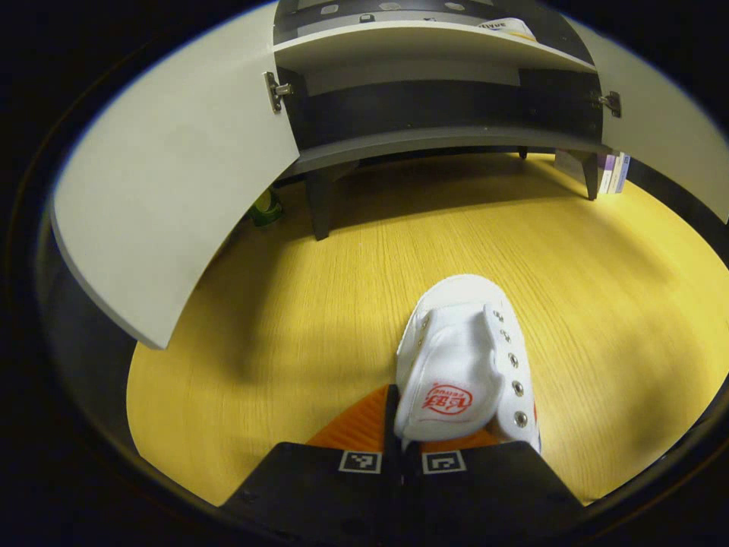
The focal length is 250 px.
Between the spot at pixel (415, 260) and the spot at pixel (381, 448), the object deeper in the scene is the spot at pixel (415, 260).
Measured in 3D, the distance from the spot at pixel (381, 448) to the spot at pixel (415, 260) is 20.7 cm.
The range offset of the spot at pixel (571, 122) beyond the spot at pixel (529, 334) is 6.8 cm.
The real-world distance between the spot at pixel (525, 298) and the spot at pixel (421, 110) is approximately 46.7 cm.
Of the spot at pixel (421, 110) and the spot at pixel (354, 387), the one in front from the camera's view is the spot at pixel (354, 387).
